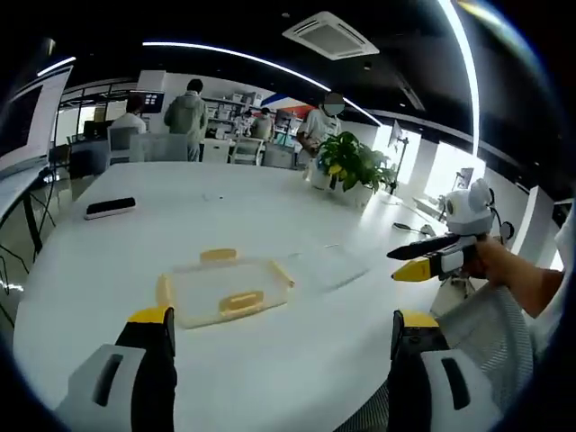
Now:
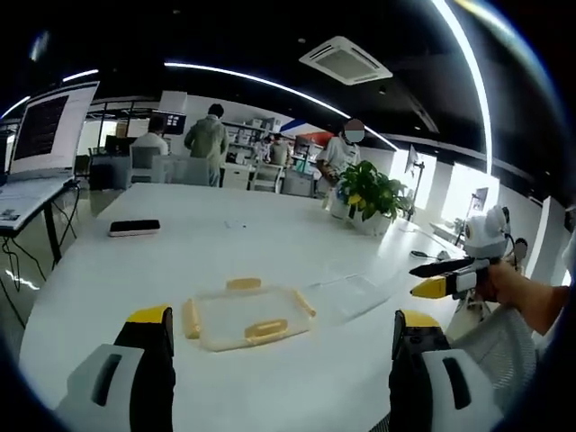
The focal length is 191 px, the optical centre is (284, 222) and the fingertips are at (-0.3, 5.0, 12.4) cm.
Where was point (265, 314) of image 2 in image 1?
[240, 287]
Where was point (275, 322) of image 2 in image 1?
[251, 294]
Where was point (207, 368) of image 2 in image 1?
[183, 347]
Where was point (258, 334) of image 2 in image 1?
[233, 307]
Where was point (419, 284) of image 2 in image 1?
[402, 267]
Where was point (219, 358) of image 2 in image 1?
[195, 335]
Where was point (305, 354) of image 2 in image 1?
[284, 327]
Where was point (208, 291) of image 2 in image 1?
[181, 264]
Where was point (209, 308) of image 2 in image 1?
[182, 282]
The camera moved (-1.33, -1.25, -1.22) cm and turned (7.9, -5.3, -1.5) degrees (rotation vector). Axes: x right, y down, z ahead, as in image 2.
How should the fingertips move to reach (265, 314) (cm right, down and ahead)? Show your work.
Same point in image 1: (240, 287)
Lens distortion: small
With the camera's turn undone = (240, 287) rotated by (-7.9, 5.3, 1.5) degrees = (254, 316)
Disparity in x = 254 − 265 = -11 px
Pixels from centre = 254 − 284 = -30 px
Depth = (focal length × move right − pixels from centre × move ahead) / disparity = (191 × (-1.33) − (-30) × (-1.22)) / (-11) = (-254.03 − 36.6) / (-11) = -290.63 / (-11) = 26.4 cm
Right of the camera ≈ -3.0 cm
Down from the camera ≈ 13.9 cm
From the fingertips = (right, down, depth) − fingertips = (-3.0, 13.9, 26.4) − (-0.3, 5.0, 12.4) = (-2.7, 8.9, 14.0) cm
Between the fingers? no
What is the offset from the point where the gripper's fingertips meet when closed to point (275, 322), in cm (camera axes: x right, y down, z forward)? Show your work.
Same point in image 1: (251, 294)
Lens distortion: too large to triangulate
Depth by eye ≈ 22.3 cm
Right of the camera ≈ -1.2 cm
Down from the camera ≈ 13.0 cm
From the fingertips = (right, down, depth) − fingertips = (-1.2, 13.0, 22.3) − (-0.3, 5.0, 12.4) = (-0.9, 8.0, 9.9) cm
Between the fingers? no
